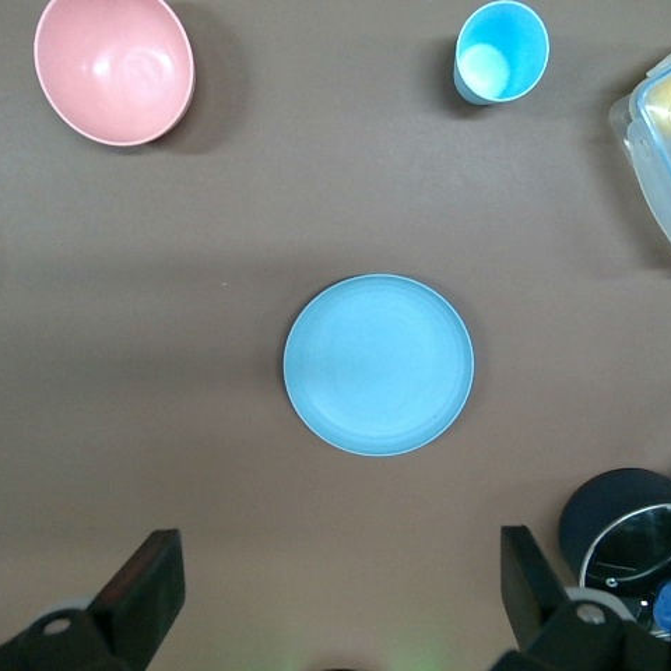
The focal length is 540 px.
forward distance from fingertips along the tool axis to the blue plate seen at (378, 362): 0.425 meters
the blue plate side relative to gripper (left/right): right
